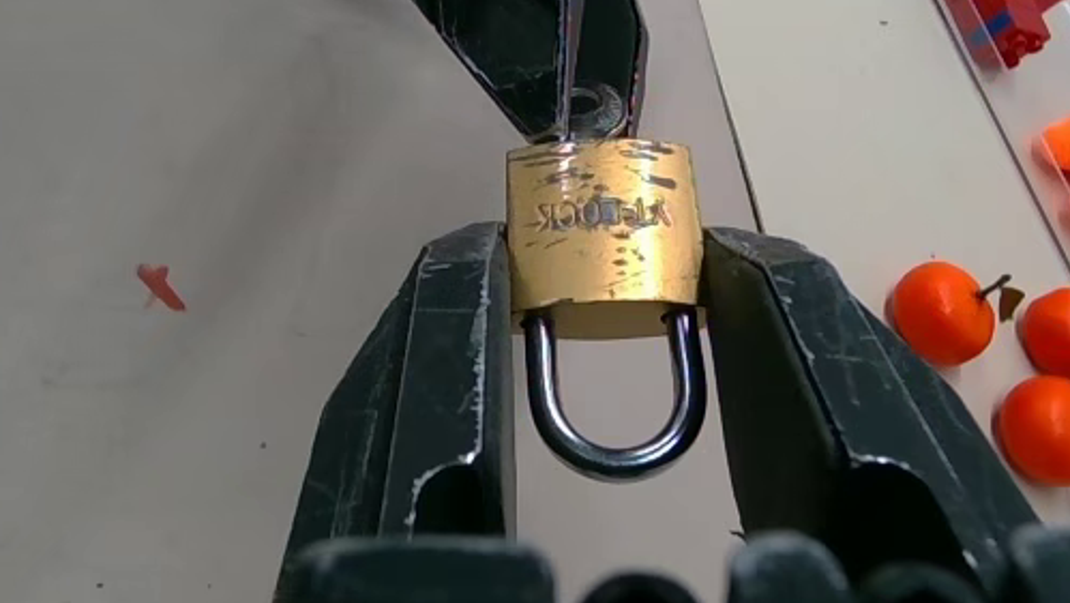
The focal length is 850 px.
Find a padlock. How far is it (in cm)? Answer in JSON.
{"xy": [605, 232], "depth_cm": 10.2}
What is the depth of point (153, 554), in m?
0.192
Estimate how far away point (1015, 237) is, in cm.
43.7
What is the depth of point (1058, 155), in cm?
46.3
